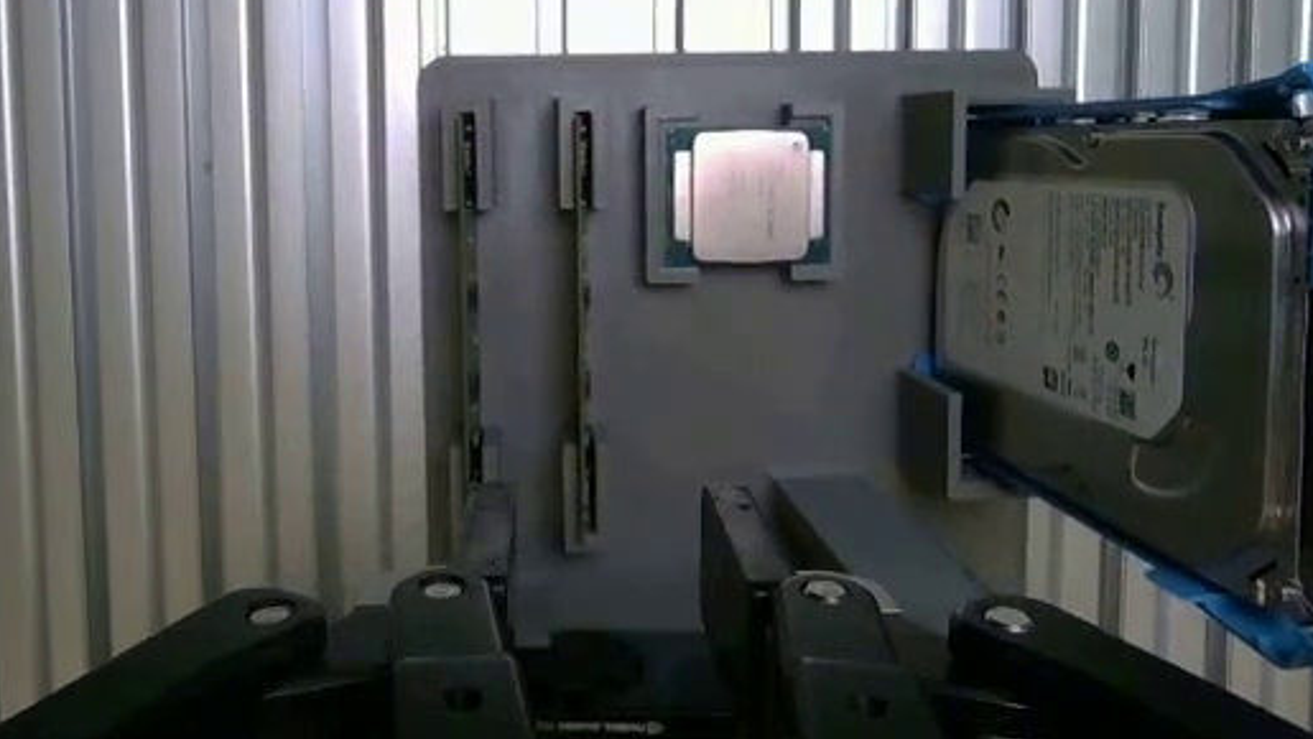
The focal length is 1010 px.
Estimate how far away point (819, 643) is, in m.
0.095
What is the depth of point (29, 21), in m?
0.332
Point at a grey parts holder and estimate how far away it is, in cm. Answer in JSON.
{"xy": [597, 388], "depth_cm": 33.8}
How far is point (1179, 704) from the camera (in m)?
0.084
